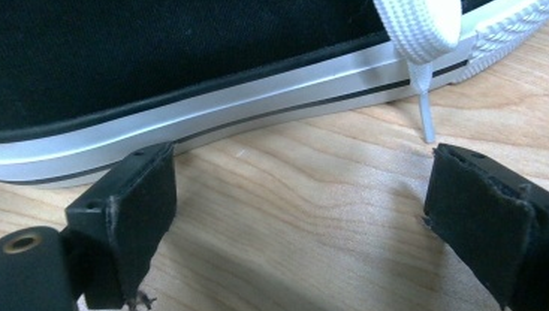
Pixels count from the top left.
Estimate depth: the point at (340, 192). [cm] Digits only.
10.6
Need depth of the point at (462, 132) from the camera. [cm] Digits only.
11.6
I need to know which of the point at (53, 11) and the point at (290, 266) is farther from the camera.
point at (290, 266)
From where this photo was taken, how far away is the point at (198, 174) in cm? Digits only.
10.9
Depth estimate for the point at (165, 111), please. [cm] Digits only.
8.7
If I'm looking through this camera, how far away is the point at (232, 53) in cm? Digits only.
8.4
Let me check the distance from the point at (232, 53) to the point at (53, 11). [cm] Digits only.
4.0
